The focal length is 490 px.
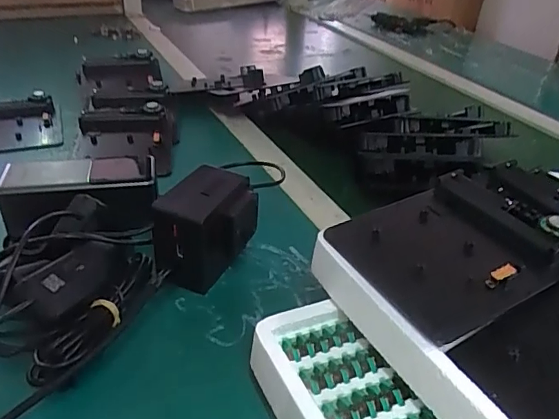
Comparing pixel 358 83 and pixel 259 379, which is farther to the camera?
pixel 358 83

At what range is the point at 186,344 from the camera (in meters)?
0.346

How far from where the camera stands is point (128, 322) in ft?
1.130

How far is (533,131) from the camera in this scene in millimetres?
681

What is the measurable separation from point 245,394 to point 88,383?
0.099m

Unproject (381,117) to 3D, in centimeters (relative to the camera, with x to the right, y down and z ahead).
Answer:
(12.5, -11.3, 60.2)

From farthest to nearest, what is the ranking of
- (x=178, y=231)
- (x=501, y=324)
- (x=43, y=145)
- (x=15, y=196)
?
1. (x=43, y=145)
2. (x=15, y=196)
3. (x=178, y=231)
4. (x=501, y=324)

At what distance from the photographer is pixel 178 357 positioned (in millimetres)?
336

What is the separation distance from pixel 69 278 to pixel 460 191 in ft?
0.917

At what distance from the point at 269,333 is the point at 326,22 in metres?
1.180

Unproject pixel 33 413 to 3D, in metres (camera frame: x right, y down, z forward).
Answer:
(-0.142, 0.118, 0.285)

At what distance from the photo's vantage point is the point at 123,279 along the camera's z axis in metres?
0.362

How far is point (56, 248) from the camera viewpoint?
0.336m

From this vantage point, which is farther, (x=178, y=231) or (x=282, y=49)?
(x=282, y=49)

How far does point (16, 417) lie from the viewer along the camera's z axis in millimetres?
281

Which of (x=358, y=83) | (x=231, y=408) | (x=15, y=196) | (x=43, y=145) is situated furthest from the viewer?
(x=358, y=83)

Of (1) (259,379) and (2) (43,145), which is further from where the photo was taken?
(2) (43,145)

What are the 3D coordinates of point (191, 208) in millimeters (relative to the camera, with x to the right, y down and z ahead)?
(-65, -1, 362)

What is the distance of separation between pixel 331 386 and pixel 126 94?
536mm

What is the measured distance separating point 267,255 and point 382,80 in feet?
1.256

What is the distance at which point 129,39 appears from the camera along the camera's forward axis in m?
1.035

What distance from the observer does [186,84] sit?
798mm

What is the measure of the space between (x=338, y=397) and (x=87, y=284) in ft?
0.597
